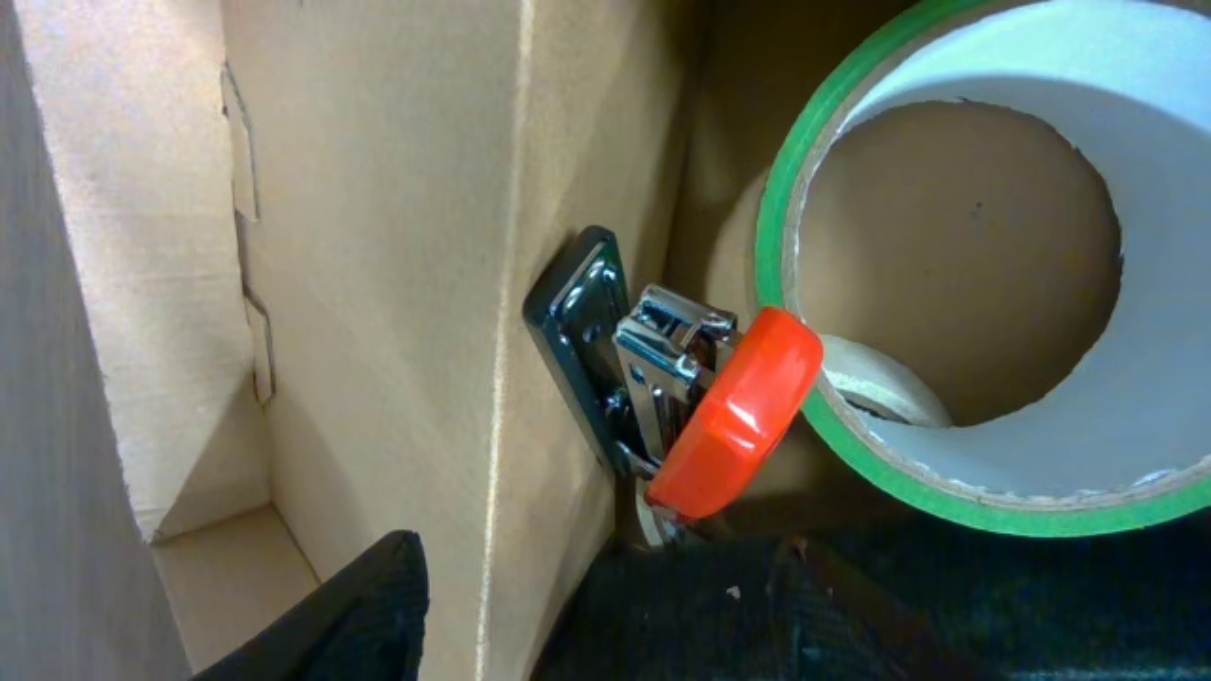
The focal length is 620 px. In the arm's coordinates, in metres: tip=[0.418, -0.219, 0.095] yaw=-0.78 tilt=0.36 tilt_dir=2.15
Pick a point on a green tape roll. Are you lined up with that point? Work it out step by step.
Green tape roll: at (1158, 500)
Spot straight below the gripper: (719, 342)
Gap right in the image ≈ 0.081 m
Gap up in the image ≈ 0.009 m (as if seen from straight overhead; perspective puts the point's pixel below the landing spot)
Image right, in the arm's axes = (cos(yaw), sin(yaw)) = (cos(-0.78), sin(-0.78)) = (0.711, -0.703)
Image up, in the arm's axes = (-sin(yaw), cos(yaw)) = (0.703, 0.711)
Move = gap right · image right + gap up · image up = 0.081 · (0.711, -0.703) + 0.009 · (0.703, 0.711) = (0.064, -0.051) m
Target = tip + move = (0.418, -0.219) + (0.064, -0.051) = (0.482, -0.270) m
Length of the move = √(0.064² + (-0.051)²) = 0.082 m
Lined up (within 0.02 m)? 0.082 ≥ 0.02, so no
